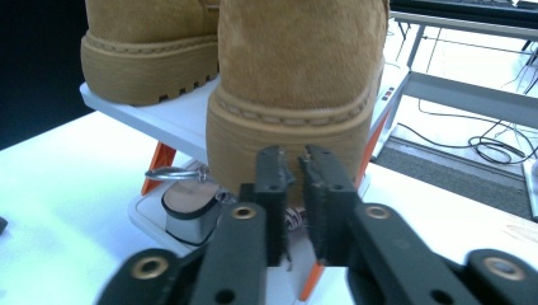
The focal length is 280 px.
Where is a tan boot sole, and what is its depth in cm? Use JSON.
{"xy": [137, 74], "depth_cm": 20.5}
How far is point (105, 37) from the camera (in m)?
0.198
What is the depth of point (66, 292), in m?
0.267
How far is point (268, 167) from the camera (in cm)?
9.1
